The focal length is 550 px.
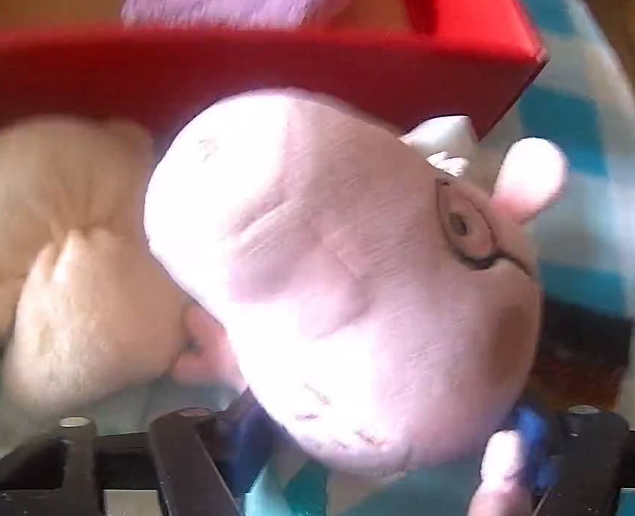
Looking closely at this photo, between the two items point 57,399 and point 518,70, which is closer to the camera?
point 57,399

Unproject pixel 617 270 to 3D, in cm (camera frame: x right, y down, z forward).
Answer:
(14.7, 0.6, 24.3)

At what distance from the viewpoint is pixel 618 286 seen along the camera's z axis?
0.788 ft

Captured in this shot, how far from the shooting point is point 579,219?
24.9cm

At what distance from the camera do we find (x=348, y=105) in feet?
0.679

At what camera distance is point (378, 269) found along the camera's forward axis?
10.2cm

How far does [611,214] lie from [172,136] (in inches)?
8.43

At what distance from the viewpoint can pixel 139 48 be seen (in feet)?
0.522

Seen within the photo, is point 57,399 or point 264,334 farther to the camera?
point 57,399

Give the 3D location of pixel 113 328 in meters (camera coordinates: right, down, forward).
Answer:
(-0.052, 0.017, 0.133)

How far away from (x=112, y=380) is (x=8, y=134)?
89 mm

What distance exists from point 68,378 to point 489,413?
10.3 centimetres

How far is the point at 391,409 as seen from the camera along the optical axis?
10.3cm

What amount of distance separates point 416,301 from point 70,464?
70 mm

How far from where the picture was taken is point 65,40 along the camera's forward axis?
149 mm

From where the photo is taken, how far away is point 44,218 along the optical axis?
0.143 metres

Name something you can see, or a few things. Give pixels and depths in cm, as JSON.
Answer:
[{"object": "pink pig plush", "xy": [350, 263], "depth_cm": 10.1}, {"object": "beige teddy bear", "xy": [62, 249], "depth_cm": 13.9}, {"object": "red box", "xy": [187, 71], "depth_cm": 17.5}]

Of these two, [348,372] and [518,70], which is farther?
[518,70]
